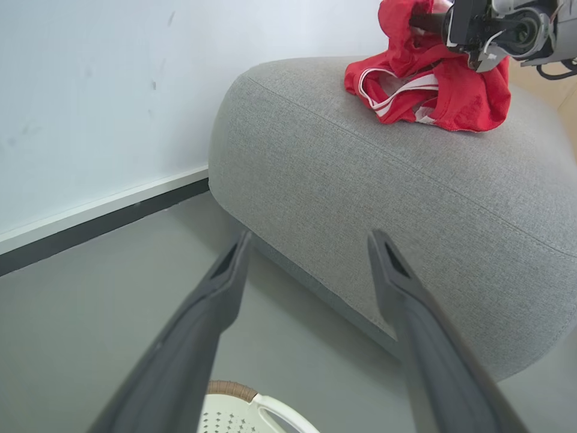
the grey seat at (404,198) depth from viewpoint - 319 millimetres.
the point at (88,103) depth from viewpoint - 411 millimetres.
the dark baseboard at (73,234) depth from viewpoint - 492 millimetres.
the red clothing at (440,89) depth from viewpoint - 316 millimetres.
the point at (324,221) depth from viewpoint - 378 millimetres.
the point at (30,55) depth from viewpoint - 336 millimetres.
